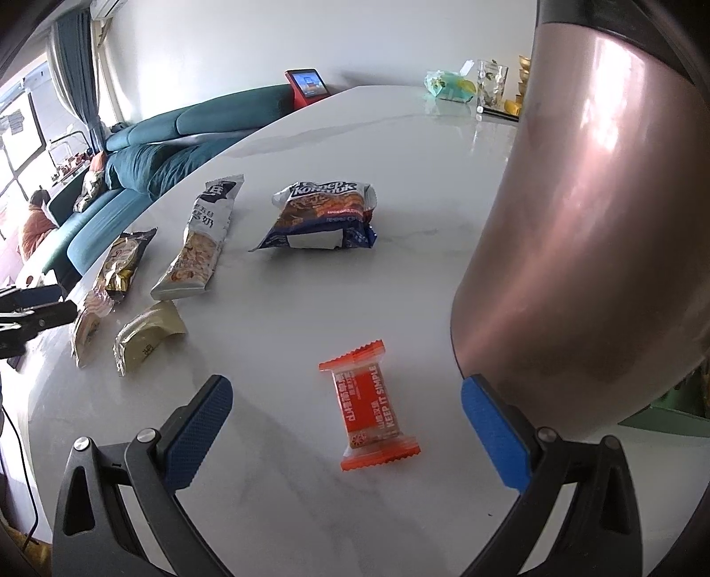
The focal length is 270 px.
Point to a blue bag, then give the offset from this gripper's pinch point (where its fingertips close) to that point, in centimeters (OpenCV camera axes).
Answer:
[324, 218], offset (-1.7, -8.9, 4.8)

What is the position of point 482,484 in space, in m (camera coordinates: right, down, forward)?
(0.068, 0.095, 0.101)

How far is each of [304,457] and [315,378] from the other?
0.04m

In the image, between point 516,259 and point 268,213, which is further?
point 268,213

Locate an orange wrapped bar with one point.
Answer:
[373, 409]

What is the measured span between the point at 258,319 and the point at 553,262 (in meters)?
0.16

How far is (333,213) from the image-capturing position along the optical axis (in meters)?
0.18

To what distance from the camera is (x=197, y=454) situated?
72 millimetres

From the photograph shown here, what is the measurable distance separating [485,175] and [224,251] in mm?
300

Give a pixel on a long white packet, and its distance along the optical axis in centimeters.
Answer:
(200, 240), 19.3 centimeters

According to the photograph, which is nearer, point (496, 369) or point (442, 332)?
point (496, 369)

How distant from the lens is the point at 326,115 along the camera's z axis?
443 mm

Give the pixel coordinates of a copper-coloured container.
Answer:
[590,222]

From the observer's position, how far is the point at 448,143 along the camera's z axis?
0.34m

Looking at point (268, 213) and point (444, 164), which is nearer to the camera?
point (268, 213)

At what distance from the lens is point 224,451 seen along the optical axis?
0.389 feet

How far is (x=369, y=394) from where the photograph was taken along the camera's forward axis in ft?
0.40

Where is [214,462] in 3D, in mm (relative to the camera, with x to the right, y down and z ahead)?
(-72, 89, 114)

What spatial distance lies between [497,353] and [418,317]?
0.209 ft

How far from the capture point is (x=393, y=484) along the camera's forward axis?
0.11m

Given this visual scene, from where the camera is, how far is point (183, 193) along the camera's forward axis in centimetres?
29.4
